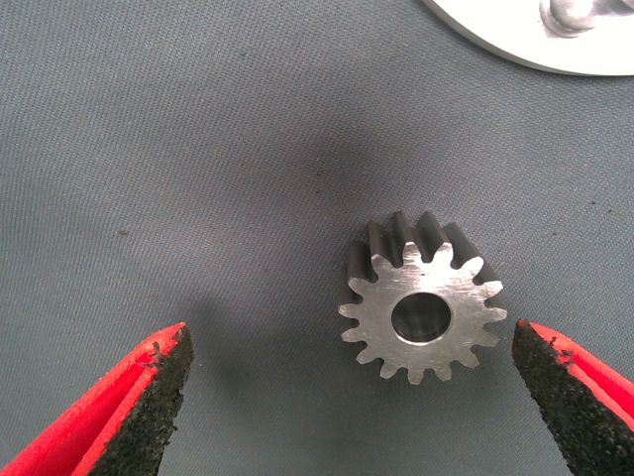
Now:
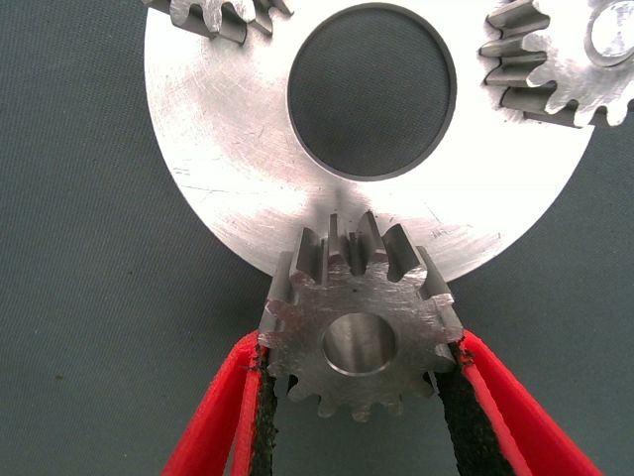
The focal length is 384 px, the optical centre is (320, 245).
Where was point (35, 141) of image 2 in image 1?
out of view
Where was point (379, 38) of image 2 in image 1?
out of view
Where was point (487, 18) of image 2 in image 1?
out of view
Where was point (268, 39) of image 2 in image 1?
out of view
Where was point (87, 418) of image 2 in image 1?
[156, 299]
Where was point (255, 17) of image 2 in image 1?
out of view
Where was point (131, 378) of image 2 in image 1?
[223, 232]
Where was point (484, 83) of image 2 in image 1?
out of view
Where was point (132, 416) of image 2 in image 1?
[218, 296]
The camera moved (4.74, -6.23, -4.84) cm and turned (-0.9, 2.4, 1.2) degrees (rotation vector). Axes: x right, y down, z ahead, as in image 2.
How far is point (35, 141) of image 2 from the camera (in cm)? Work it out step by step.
Same point in image 1: out of view, so can't triangulate
Estimated depth ≈ 12.7 cm
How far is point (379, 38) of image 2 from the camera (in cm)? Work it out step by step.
Same point in image 1: out of view, so can't triangulate
Estimated depth ≈ 11.1 cm
